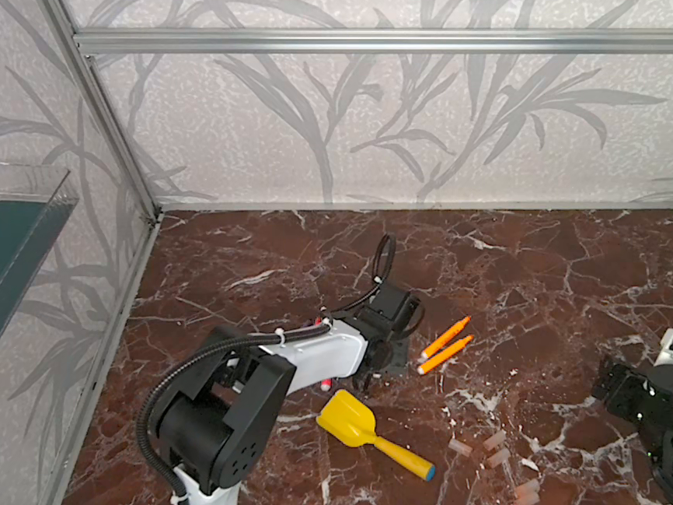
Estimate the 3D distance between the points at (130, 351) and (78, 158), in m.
0.356
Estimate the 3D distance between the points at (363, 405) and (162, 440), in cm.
43.6
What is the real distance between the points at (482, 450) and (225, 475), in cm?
49.7
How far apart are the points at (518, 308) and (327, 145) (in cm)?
49.9
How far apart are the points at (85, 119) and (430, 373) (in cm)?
77.1
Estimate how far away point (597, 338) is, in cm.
103.4
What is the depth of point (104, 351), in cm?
107.0
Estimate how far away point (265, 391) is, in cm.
51.8
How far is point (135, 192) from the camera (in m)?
1.181
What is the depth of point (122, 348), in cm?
101.7
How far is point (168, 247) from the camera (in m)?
1.168
